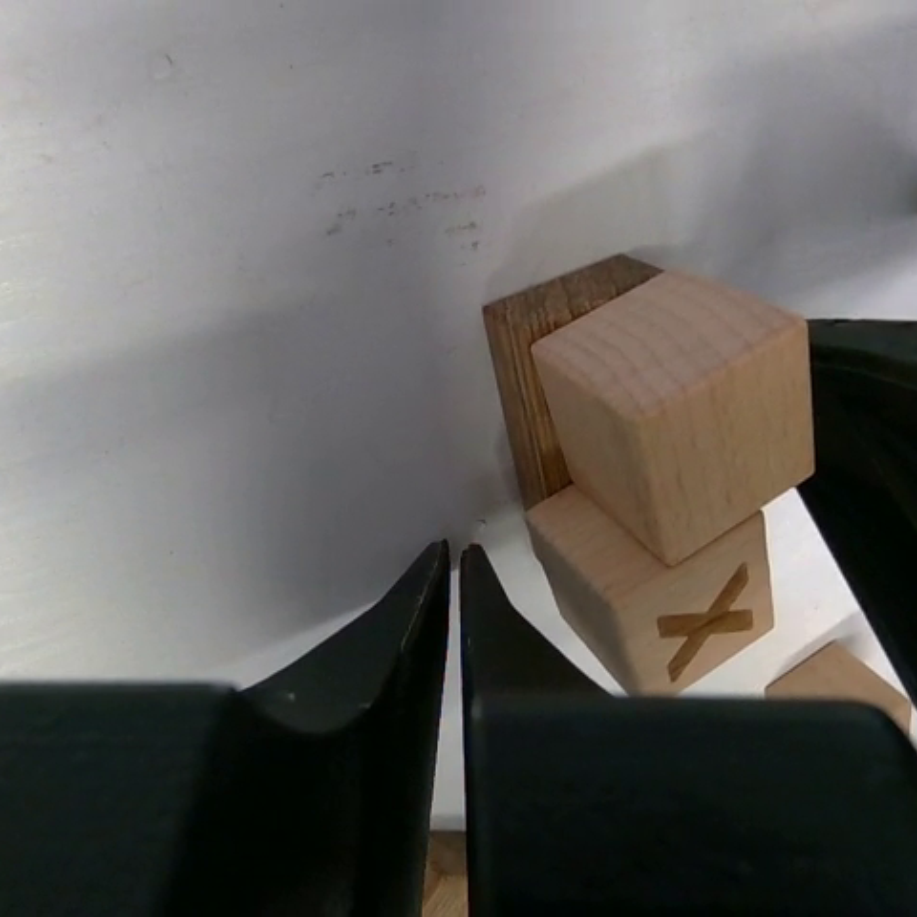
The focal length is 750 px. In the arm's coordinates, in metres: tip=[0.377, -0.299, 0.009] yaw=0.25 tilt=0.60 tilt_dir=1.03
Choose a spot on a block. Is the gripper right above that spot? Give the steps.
Block: pixel (677, 386)
Spot straight below the gripper: (446, 546)
Offset right in the picture ≈ 0.015 m
Offset up in the picture ≈ 0.048 m
Picture right, in the arm's axes = (cos(yaw), sin(yaw)) = (cos(0.25), sin(0.25)) = (0.969, 0.247)
Picture up, in the arm's axes = (-sin(yaw), cos(yaw)) = (-0.247, 0.969)
Move = offset right × picture right + offset up × picture up = 0.015 × (0.969, 0.247) + 0.048 × (-0.247, 0.969) = (0.003, 0.050) m
New position = tip + move = (0.377, -0.299) + (0.003, 0.050) = (0.380, -0.249) m
Length of the move = √(0.003² + 0.050²) = 0.050 m
Lined up (within 0.02 m)? 0.050 ≥ 0.02, so no
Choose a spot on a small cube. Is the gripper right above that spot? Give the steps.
Small cube: pixel (833, 673)
Spot straight below the gripper: (446, 546)
Offset right in the picture ≈ 0.127 m
Offset up in the picture ≈ -0.078 m
Picture right, in the arm's axes = (cos(yaw), sin(yaw)) = (cos(0.25), sin(0.25)) = (0.969, 0.247)
Picture up, in the arm's axes = (-sin(yaw), cos(yaw)) = (-0.247, 0.969)
Move = offset right × picture right + offset up × picture up = 0.127 × (0.969, 0.247) + (-0.078) × (-0.247, 0.969) = (0.142, -0.044) m
New position = tip + move = (0.377, -0.299) + (0.142, -0.044) = (0.519, -0.343) m
Length of the move = √(0.142² + (-0.044)²) = 0.149 m
Lined up (within 0.02 m)? 0.149 ≥ 0.02, so no
